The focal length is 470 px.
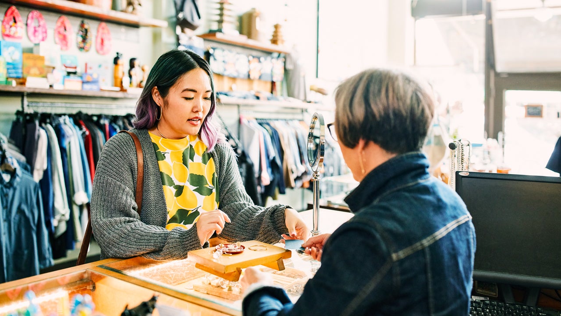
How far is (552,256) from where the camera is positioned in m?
1.59

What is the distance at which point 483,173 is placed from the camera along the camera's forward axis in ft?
5.56

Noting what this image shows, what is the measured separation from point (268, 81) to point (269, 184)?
146 centimetres

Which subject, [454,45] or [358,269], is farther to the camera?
[454,45]

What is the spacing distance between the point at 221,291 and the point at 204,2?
4382 millimetres

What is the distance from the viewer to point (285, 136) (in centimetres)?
551

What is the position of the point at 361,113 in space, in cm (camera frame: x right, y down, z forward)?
(16, -9, 96)

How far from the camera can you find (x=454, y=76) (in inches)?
313

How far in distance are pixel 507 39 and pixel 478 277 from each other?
22.0 feet

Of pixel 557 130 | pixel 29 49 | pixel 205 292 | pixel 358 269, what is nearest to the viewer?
pixel 358 269

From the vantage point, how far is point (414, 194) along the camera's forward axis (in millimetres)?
939

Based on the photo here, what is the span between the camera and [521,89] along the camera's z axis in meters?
7.31

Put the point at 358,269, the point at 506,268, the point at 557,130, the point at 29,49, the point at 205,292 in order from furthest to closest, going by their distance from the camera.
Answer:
the point at 557,130
the point at 29,49
the point at 506,268
the point at 205,292
the point at 358,269

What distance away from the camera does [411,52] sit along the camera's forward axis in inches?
336

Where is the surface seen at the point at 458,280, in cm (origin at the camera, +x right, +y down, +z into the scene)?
(36, 25, 95)

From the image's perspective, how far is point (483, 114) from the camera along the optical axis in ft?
24.9

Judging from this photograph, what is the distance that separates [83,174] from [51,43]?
1070 mm

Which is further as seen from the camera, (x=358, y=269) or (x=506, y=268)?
(x=506, y=268)

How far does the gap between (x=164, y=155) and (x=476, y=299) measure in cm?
129

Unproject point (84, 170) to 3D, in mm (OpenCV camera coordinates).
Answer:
(-1439, 95, 3475)

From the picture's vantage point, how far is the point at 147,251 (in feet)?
5.22

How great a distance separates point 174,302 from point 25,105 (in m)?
2.86
